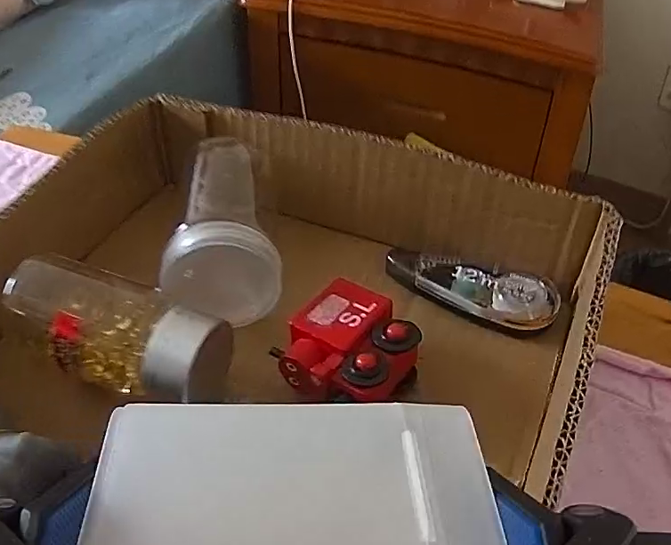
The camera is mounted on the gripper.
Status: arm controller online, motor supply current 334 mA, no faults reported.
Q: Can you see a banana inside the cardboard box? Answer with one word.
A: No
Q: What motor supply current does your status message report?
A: 334 mA
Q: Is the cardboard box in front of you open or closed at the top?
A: The cardboard box is open at the top.
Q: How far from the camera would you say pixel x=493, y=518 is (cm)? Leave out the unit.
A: 10.5
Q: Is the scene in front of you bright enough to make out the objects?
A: Yes, it is adequately lit.
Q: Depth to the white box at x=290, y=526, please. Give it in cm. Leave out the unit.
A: 10.4
